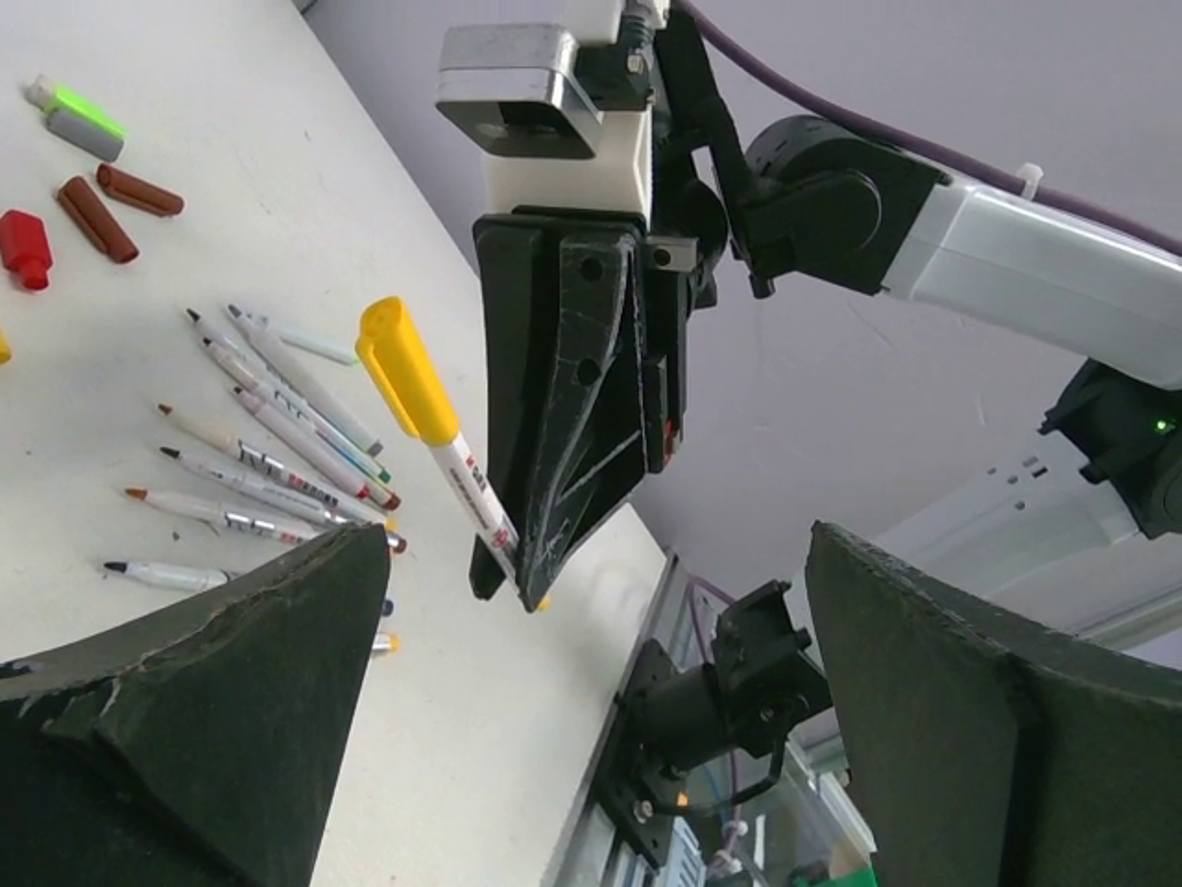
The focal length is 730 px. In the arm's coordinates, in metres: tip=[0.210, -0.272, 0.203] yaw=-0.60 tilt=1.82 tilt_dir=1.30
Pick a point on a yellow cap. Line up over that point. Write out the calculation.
Yellow cap: pixel (392, 352)
Where the gripper would land: (76, 875)
Offset right in the image ~ -0.051 m (measured parallel to the ground, though from here the point appears right of the landing spot)
Offset up in the image ~ 0.029 m
Image right, in the arm's axes = (cos(yaw), sin(yaw)) = (cos(-0.60), sin(-0.60)) = (0.825, -0.565)
Image up, in the arm's axes = (-sin(yaw), cos(yaw)) = (0.565, 0.825)
Move = offset right * image right + offset up * image up = -0.051 * (0.825, -0.565) + 0.029 * (0.565, 0.825) = (-0.026, 0.053) m
New position = tip + move = (0.210, -0.272) + (-0.026, 0.053) = (0.184, -0.219) m
Distance to move = sqrt((-0.026)**2 + 0.053**2) = 0.059 m
Lined up to begin with (within 0.02 m)? 0.059 >= 0.02, so no
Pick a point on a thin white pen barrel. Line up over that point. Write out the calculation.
Thin white pen barrel: pixel (457, 462)
Where the gripper would land: (76, 875)
Offset right in the image ~ -0.018 m (measured parallel to the ground, though from here the point appears right of the landing spot)
Offset up in the image ~ 0.046 m
Image right, in the arm's axes = (cos(yaw), sin(yaw)) = (cos(-0.60), sin(-0.60)) = (0.825, -0.565)
Image up, in the arm's axes = (-sin(yaw), cos(yaw)) = (0.565, 0.825)
Move = offset right * image right + offset up * image up = -0.018 * (0.825, -0.565) + 0.046 * (0.565, 0.825) = (0.011, 0.048) m
New position = tip + move = (0.210, -0.272) + (0.011, 0.048) = (0.221, -0.224) m
Distance to move = sqrt(0.011**2 + 0.048**2) = 0.049 m
Lined up to begin with (within 0.02 m)? 0.049 >= 0.02, so no
